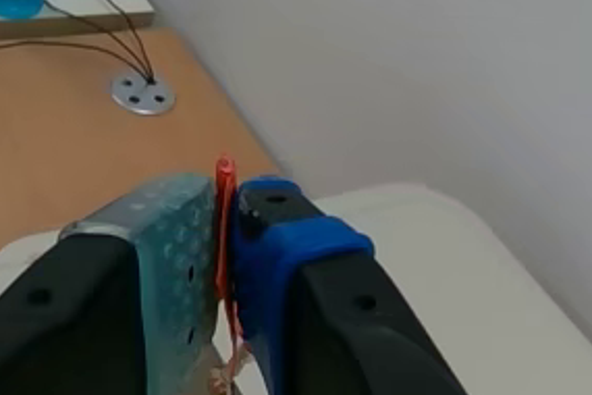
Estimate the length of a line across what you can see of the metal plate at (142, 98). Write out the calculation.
True size: about 7.4 cm
Edge pixels: (111, 86), (173, 102)
Size in the image = sqrt((173 - 111)^2 + (102 - 86)^2) = 64 px
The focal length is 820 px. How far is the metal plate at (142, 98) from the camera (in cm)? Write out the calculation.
Depth = focal length * true size / size in the image = 820 * 7.4 / 64 = 94.8 cm
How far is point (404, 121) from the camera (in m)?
0.762
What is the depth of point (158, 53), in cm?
101.1
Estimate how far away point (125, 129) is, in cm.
89.3
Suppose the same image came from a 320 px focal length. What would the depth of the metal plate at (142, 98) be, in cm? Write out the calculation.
Depth = focal length * true size / size in the image = 320 * 7.4 / 64 = 37.0 cm
